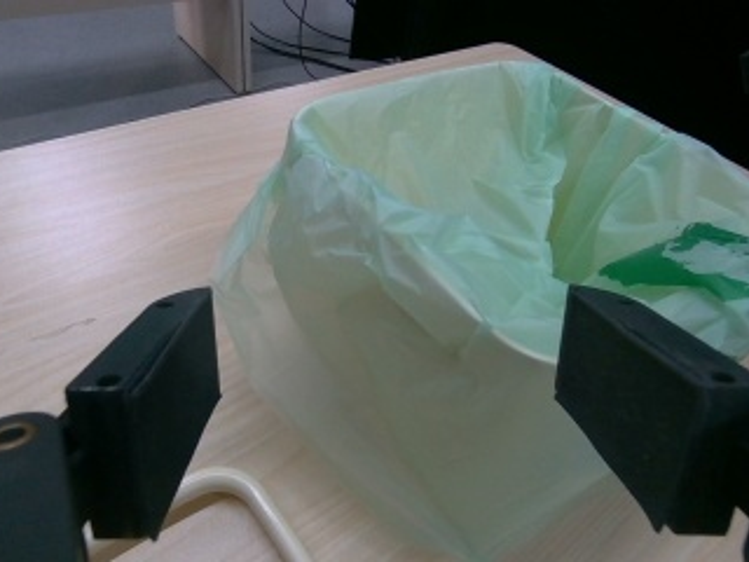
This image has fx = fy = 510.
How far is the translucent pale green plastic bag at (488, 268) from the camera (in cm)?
25.1
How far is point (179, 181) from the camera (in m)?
0.403
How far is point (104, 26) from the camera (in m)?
2.039
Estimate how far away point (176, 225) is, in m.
0.368
